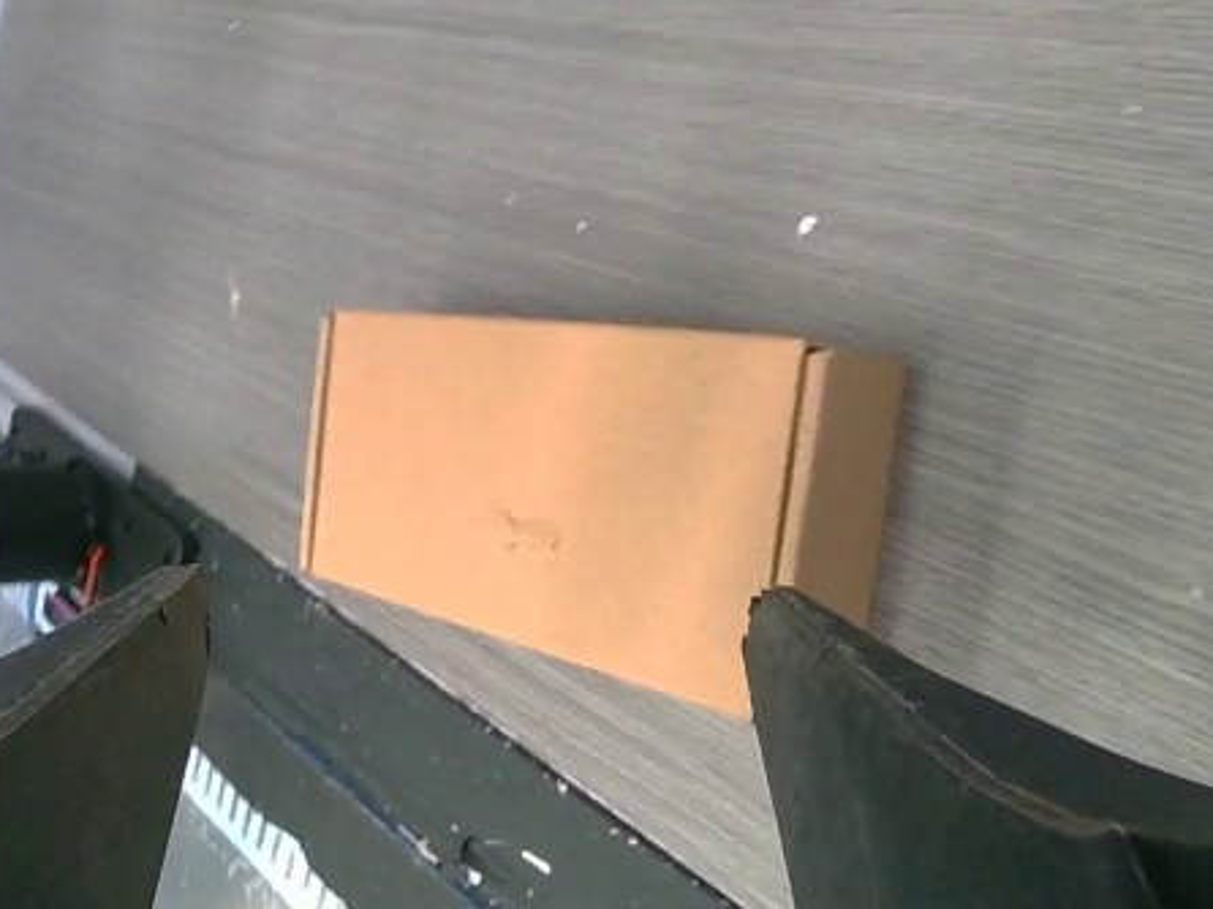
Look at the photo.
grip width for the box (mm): 90
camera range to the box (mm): 284
